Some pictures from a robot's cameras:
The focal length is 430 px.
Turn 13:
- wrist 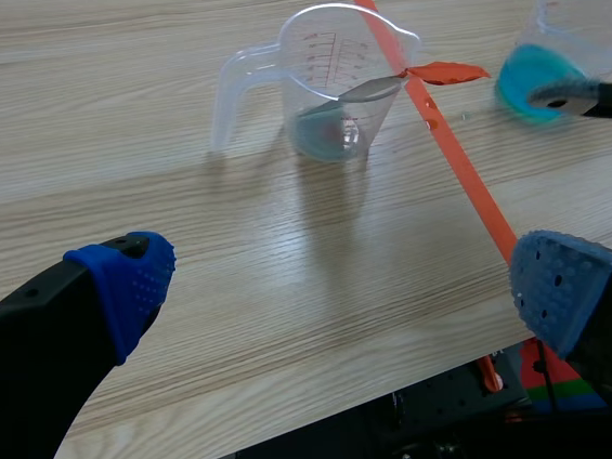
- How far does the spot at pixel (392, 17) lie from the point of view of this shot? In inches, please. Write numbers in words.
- seventeen inches
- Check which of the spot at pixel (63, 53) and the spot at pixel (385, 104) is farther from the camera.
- the spot at pixel (63, 53)
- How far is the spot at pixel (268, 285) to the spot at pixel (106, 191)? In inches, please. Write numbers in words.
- five inches
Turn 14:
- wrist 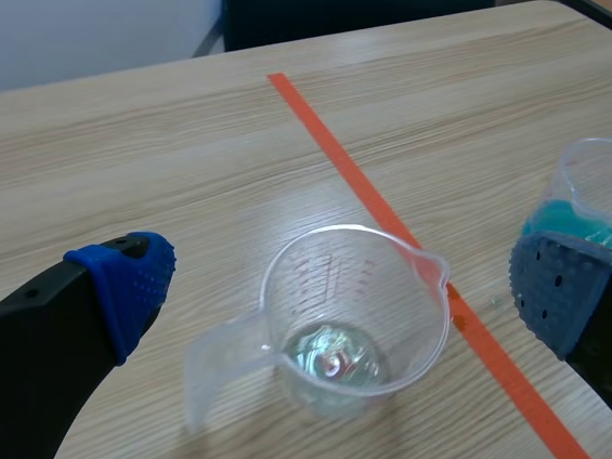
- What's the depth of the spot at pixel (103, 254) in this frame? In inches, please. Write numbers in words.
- three inches
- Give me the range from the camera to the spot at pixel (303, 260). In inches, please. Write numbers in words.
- ten inches
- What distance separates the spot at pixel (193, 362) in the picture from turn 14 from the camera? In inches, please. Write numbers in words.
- ten inches
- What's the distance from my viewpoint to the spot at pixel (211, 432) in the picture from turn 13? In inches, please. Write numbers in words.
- ten inches
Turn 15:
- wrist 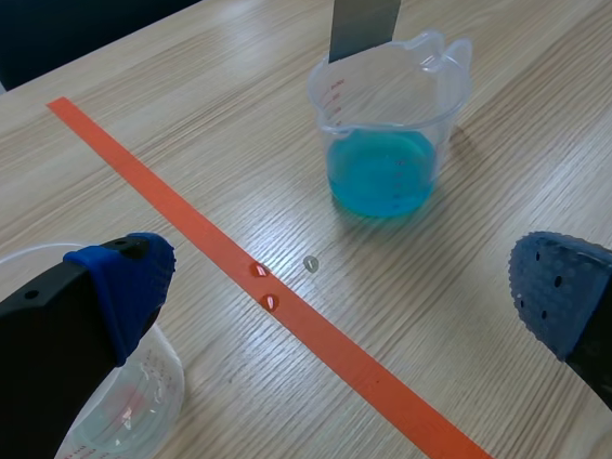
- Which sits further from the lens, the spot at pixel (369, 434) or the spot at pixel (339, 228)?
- the spot at pixel (339, 228)
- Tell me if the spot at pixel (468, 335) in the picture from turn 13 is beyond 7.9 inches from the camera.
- yes
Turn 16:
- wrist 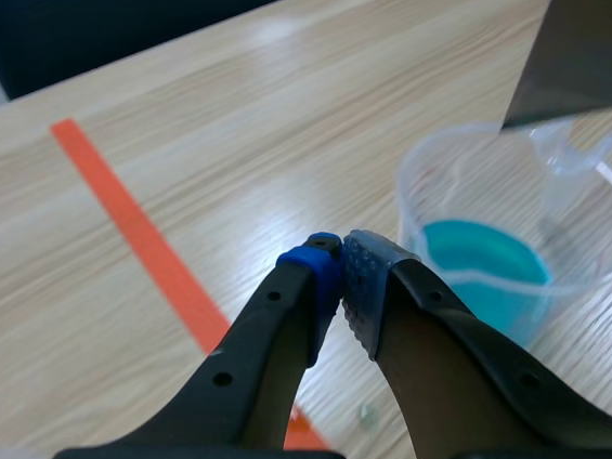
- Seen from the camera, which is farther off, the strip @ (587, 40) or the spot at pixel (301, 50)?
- the spot at pixel (301, 50)
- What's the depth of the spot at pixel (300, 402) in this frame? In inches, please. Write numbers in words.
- eight inches
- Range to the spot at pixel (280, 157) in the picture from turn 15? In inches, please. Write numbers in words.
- fourteen inches
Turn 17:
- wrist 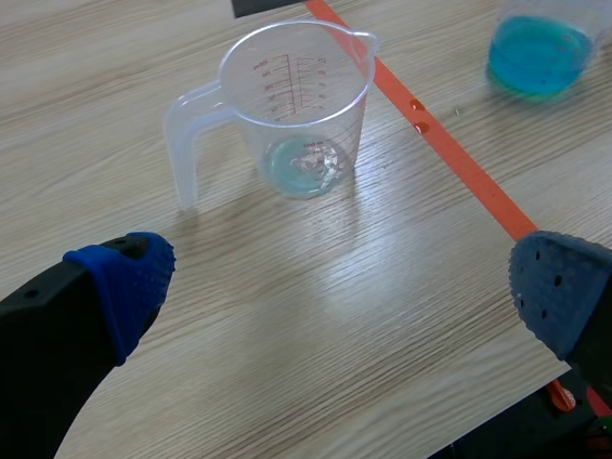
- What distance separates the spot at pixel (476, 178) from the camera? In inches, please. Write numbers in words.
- twelve inches
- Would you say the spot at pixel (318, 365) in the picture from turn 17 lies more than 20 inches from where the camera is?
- no
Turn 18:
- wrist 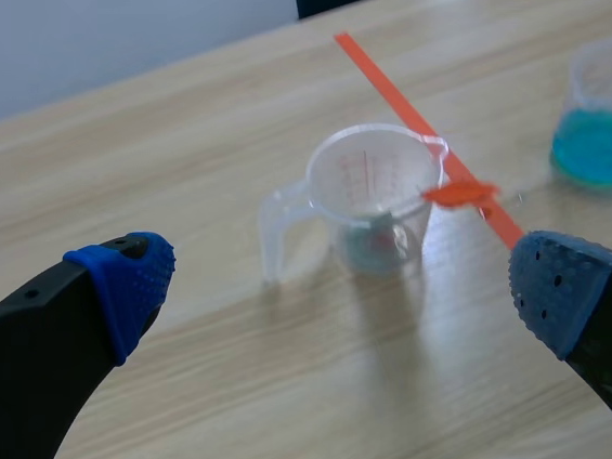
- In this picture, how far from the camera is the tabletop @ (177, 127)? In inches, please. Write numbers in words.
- twenty inches
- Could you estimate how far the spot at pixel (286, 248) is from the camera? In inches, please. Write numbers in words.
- fifteen inches
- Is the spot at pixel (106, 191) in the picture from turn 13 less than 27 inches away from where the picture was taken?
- yes
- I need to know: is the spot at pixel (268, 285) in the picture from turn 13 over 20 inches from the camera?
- no
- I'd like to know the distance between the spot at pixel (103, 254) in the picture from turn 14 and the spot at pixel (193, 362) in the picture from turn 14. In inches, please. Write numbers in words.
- eight inches
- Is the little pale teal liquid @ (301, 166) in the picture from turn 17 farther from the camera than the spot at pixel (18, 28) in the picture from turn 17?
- no
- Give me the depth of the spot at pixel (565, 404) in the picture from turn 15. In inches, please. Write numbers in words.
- eight inches
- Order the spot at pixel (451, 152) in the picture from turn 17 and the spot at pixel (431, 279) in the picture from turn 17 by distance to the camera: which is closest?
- the spot at pixel (431, 279) in the picture from turn 17
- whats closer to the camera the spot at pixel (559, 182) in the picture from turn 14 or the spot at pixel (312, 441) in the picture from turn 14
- the spot at pixel (312, 441) in the picture from turn 14
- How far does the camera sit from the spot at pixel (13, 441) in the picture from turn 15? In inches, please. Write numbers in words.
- three inches
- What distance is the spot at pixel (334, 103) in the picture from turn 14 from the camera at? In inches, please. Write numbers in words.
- eighteen inches
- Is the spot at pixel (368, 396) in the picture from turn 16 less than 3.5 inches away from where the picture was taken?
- no
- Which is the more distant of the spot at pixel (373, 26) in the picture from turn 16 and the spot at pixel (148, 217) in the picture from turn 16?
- the spot at pixel (373, 26) in the picture from turn 16
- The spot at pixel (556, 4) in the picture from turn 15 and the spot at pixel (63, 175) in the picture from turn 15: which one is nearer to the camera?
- the spot at pixel (63, 175) in the picture from turn 15
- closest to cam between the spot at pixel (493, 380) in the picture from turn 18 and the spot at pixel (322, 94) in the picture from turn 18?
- the spot at pixel (493, 380) in the picture from turn 18
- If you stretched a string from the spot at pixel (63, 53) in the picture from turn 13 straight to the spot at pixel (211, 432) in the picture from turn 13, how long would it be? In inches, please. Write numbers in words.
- thirteen inches
